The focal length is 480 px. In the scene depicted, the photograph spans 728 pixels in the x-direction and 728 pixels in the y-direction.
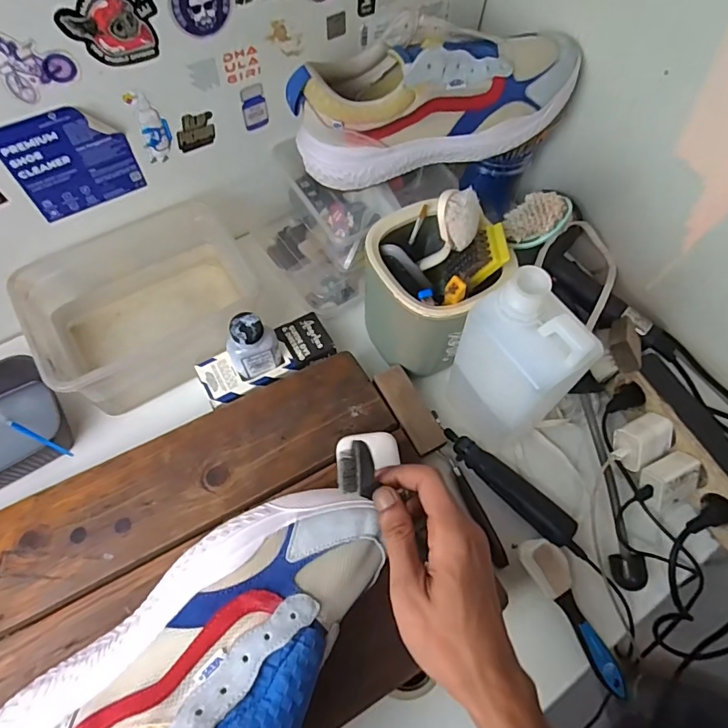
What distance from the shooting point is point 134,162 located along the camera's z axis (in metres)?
0.466

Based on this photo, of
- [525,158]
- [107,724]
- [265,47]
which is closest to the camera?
[107,724]

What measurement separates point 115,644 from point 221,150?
0.457 meters

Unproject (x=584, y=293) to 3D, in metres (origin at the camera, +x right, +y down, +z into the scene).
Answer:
(0.255, -0.081, 0.554)

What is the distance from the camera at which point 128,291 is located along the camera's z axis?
0.550 metres

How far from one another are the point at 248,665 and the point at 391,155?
44.4 centimetres

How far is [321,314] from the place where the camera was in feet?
1.828

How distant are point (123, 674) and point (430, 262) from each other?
0.393 m

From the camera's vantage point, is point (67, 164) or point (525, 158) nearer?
point (67, 164)

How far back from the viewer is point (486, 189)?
24.38 inches

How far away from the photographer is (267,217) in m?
0.599

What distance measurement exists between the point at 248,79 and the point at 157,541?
440mm

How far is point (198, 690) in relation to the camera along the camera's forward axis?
276mm

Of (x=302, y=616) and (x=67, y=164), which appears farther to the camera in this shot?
(x=67, y=164)

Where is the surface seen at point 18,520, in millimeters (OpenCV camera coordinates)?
(-299, 135, 415)

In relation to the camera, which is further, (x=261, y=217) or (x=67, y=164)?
(x=261, y=217)

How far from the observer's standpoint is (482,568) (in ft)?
0.984

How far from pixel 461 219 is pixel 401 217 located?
0.095m

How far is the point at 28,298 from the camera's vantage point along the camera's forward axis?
47.5cm

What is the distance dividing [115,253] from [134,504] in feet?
0.897

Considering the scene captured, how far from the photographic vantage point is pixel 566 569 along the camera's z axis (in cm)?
43.5

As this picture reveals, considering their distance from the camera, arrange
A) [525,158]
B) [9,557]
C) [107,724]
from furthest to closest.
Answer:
[525,158] → [9,557] → [107,724]

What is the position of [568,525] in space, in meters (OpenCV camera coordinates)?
(0.193, 0.153, 0.451)
